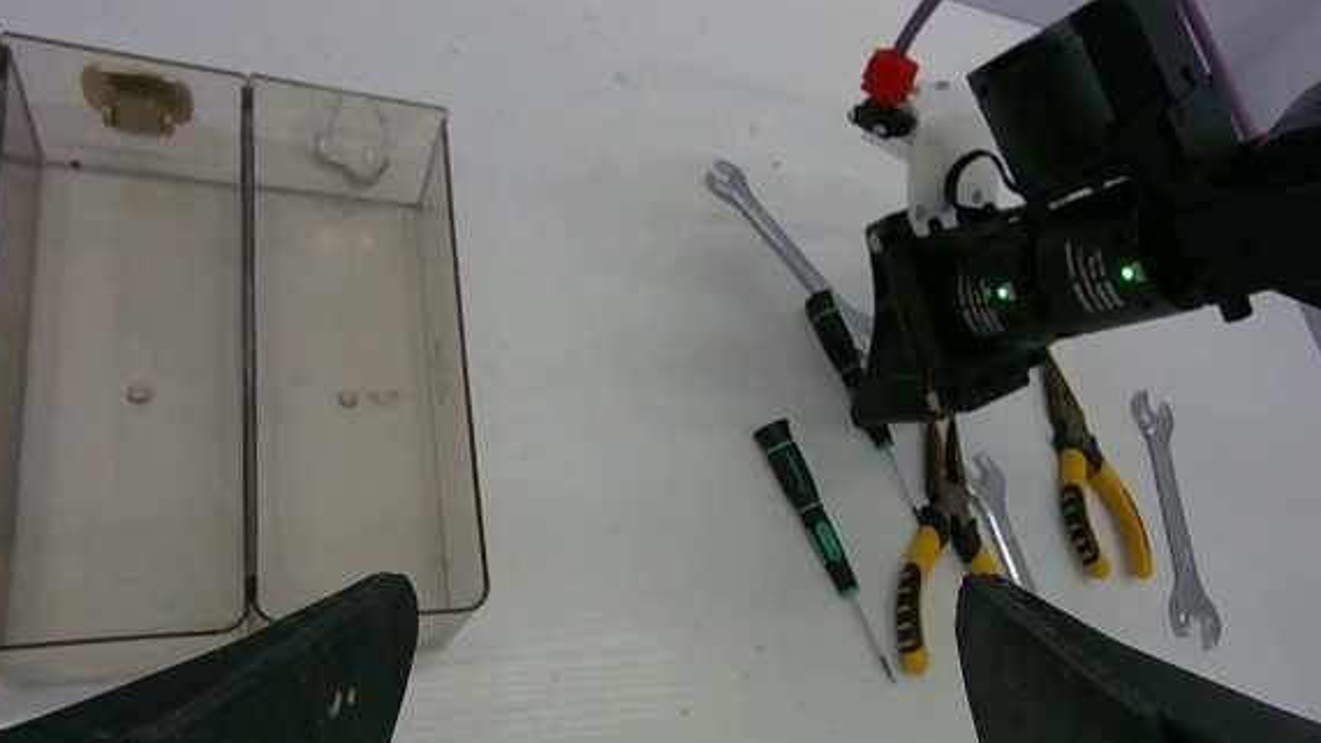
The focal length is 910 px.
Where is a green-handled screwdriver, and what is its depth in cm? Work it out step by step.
Position in the image: (776, 443)
Edge pixels: (768, 424), (894, 676)
Size in the image = √((894 - 768)² + (676 - 424)²) = 282 px
True size ≈ 14.5 cm
Distance from the camera = focal length × true size / size in the image = 910 × 14.5 / 282 = 46.8 cm
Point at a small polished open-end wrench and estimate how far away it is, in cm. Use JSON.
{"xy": [1157, 422], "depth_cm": 63.1}
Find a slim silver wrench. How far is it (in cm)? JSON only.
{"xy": [986, 480], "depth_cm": 53.7}
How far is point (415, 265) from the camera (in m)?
0.425
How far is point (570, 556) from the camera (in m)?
0.410
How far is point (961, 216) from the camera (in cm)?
39.7
